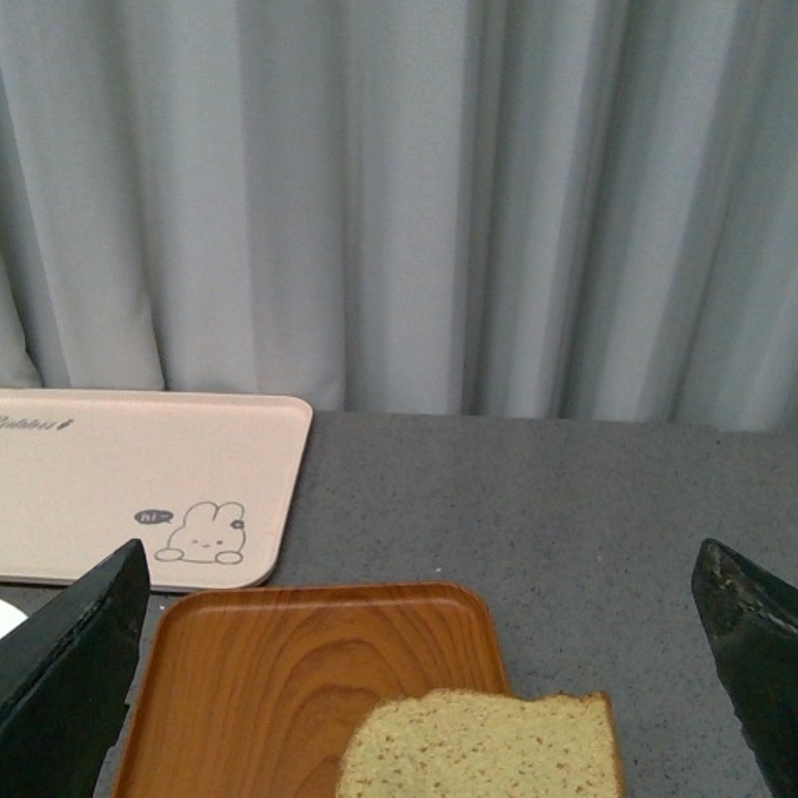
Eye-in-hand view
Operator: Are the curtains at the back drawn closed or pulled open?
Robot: Drawn closed
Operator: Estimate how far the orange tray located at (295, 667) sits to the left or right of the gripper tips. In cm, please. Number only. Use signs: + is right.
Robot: -4.6
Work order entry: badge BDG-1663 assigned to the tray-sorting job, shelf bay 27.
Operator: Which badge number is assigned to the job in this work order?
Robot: The badge assigned to the job is BDG-1663.
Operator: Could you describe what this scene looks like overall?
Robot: A dark grey speckled surface holds a brown wood-grain tray and a pale pink tray with a bunny drawing, with a slice of something yellow and bread-like in front. Pale grey curtains hang behind it all, and dark gripper fingers show at the left and right edges.
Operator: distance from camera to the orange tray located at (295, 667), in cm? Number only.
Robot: 41.8
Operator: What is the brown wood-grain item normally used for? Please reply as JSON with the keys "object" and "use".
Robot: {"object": "tray", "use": "carrying or serving food and drinks"}
